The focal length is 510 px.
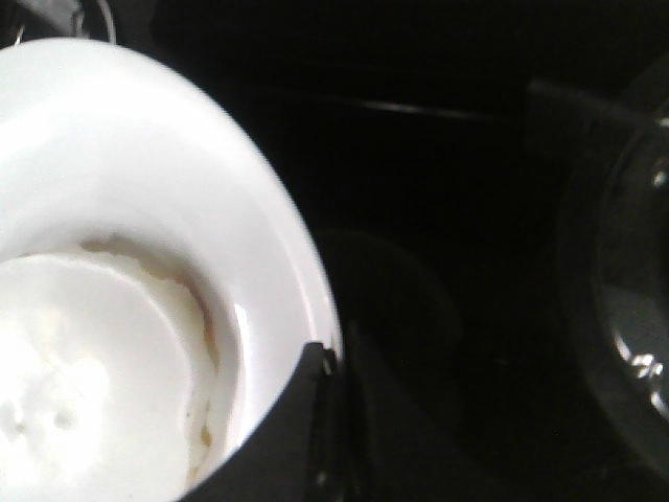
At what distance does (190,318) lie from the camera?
0.141 meters

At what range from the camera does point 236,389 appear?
135 millimetres

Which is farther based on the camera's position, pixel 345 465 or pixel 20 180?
pixel 20 180

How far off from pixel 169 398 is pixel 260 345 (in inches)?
1.23

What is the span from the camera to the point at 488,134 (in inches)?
8.92

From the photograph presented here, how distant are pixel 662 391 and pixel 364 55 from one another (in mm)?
188

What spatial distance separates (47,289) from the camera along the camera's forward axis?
15.4 cm

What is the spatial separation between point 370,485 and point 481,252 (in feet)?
0.536

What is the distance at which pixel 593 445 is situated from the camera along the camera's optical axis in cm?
18.9

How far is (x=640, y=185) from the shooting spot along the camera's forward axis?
0.626 ft

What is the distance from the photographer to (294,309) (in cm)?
12.2

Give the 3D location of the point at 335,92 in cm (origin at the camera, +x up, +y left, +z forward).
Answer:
(7.3, -0.2, 25.6)

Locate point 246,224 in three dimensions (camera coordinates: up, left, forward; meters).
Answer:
(0.004, 0.021, 0.126)

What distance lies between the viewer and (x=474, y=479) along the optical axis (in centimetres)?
6.3

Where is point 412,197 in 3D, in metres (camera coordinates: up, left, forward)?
(0.019, -0.037, 0.232)

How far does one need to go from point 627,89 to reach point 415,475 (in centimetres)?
18.9

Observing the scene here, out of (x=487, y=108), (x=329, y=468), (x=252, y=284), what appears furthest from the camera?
(x=487, y=108)

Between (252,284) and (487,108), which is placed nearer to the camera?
(252,284)

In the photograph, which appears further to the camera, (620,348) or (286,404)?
(620,348)

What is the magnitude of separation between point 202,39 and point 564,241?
0.218 meters

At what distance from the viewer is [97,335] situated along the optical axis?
0.148m

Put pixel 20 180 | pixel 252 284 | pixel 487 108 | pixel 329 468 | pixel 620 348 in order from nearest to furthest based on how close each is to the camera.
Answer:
pixel 329 468, pixel 252 284, pixel 20 180, pixel 620 348, pixel 487 108

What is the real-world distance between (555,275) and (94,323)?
166 mm
